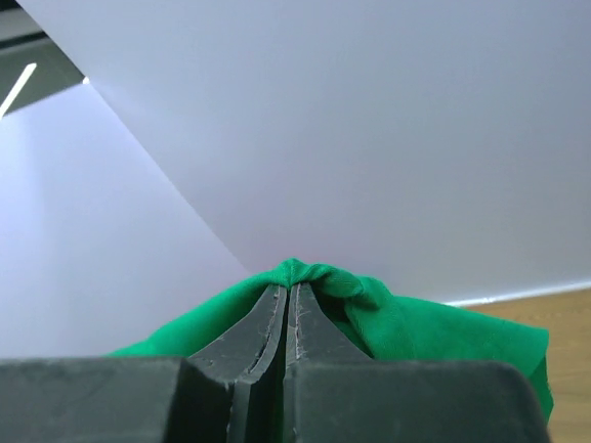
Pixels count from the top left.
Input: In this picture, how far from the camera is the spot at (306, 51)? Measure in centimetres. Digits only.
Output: 77.3
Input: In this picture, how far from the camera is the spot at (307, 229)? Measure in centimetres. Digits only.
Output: 104.4
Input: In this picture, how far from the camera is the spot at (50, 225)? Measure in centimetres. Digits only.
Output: 87.7
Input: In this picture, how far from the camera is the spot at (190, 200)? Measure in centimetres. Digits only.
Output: 116.5
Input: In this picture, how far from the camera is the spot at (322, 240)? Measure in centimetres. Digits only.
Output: 104.6
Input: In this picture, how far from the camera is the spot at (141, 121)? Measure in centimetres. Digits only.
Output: 106.3
